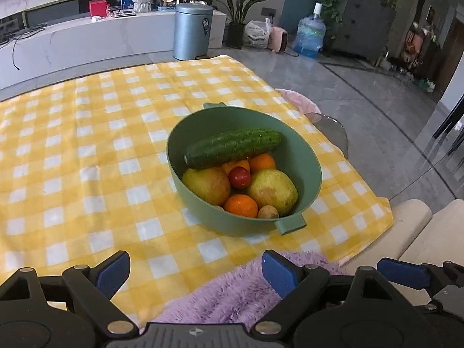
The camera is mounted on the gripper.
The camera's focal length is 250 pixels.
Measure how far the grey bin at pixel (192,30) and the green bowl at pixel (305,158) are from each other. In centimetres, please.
145.0 cm
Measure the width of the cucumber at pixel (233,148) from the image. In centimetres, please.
4.0 cm
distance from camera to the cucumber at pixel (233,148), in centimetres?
31.9 cm
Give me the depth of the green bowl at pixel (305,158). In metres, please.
0.344 m
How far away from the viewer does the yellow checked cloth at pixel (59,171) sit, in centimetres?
34.5 cm
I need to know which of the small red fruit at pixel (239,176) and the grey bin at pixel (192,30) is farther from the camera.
the grey bin
